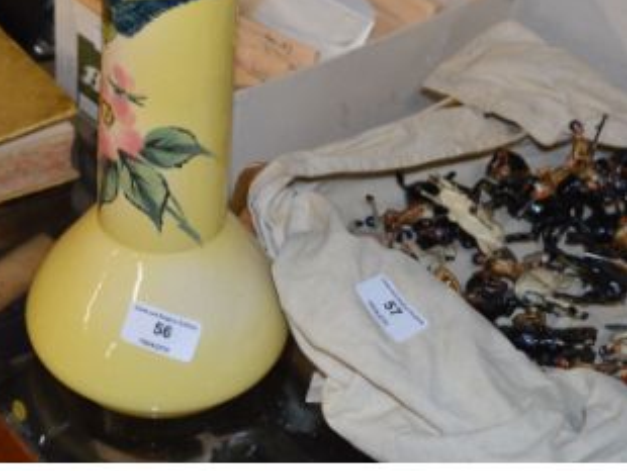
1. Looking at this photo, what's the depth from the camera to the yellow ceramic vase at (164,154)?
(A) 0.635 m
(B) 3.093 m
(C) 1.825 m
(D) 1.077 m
(D) 1.077 m
